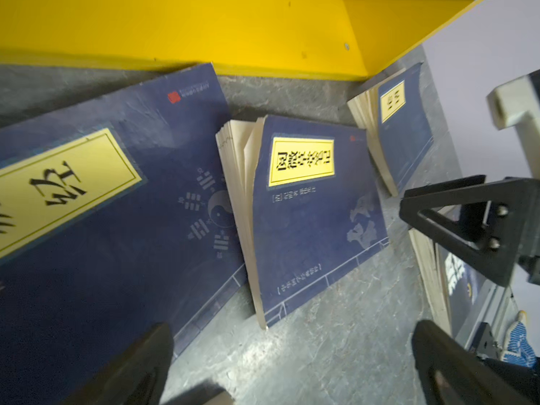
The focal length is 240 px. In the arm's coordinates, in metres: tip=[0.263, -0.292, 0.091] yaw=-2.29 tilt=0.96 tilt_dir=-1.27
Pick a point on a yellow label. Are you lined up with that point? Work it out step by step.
Yellow label: pixel (9, 206)
Going straight down, the gripper lands at: (211, 317)
Error right in the picture ≈ -0.096 m
Error up in the picture ≈ 0.049 m
Picture right, in the arm's axes = (cos(yaw), sin(yaw)) = (cos(-2.29), sin(-2.29)) = (-0.659, -0.752)
Picture up, in the arm's axes = (-sin(yaw), cos(yaw)) = (0.752, -0.659)
Move = error right × picture right + error up × picture up = -0.096 × (-0.659, -0.752) + 0.049 × (0.752, -0.659) = (0.100, 0.040) m
Target = tip + move = (0.263, -0.292) + (0.100, 0.040) = (0.363, -0.252) m
Length of the move = √(0.100² + 0.040²) = 0.108 m
Lined up (within 0.02 m)? 0.108 ≥ 0.02, so no
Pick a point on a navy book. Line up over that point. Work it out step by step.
Navy book: pixel (386, 108)
Going straight down, the gripper lands at: (211, 317)
Error right in the picture ≈ 0.195 m
Error up in the picture ≈ 0.213 m
Picture right, in the arm's axes = (cos(yaw), sin(yaw)) = (cos(-2.29), sin(-2.29)) = (-0.659, -0.752)
Picture up, in the arm's axes = (-sin(yaw), cos(yaw)) = (0.752, -0.659)
Move = error right × picture right + error up × picture up = 0.195 × (-0.659, -0.752) + 0.213 × (0.752, -0.659) = (0.032, -0.287) m
Target = tip + move = (0.263, -0.292) + (0.032, -0.287) = (0.295, -0.579) m
Length of the move = √(0.032² + (-0.287)²) = 0.289 m
Lined up to begin with (within 0.02 m)? 0.289 ≥ 0.02, so no
